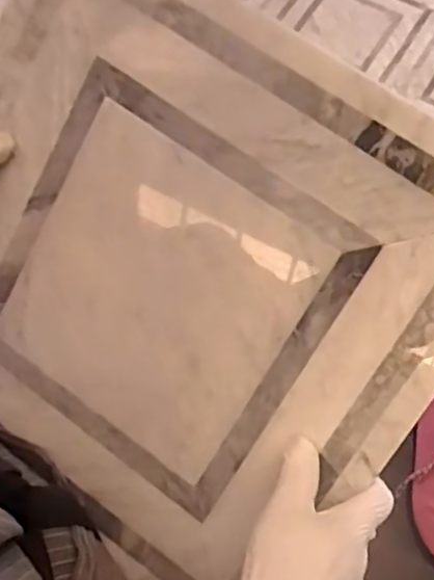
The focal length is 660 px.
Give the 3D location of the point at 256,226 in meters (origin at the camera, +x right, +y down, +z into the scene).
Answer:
(0.028, -0.042, 0.449)

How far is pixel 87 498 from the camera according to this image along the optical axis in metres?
0.511

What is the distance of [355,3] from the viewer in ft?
6.324

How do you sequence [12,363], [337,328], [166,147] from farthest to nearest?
[12,363]
[166,147]
[337,328]

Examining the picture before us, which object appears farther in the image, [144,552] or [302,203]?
[144,552]

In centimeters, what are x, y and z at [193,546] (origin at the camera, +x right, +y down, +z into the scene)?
(-1.7, 19.0, 47.9)

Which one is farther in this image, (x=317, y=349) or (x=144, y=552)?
(x=144, y=552)

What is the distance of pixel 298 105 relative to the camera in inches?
16.81

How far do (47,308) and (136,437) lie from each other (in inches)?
4.76

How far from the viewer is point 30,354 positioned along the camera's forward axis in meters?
0.527

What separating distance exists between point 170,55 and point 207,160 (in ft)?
0.240

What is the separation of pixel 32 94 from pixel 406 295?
0.310 meters

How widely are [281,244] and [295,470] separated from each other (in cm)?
14.9

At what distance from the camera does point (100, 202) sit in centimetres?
49.9

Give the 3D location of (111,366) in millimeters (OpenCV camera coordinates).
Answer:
(-77, 58, 501)

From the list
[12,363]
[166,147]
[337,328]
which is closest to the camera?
[337,328]

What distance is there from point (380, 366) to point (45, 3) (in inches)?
13.55

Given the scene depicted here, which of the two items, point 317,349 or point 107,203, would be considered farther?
point 107,203

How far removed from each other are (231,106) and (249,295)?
125 mm

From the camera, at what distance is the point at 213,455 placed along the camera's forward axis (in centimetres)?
46.8

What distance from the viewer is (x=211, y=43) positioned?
17.77 inches

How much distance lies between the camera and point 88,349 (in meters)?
0.510

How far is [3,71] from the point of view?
0.523 meters
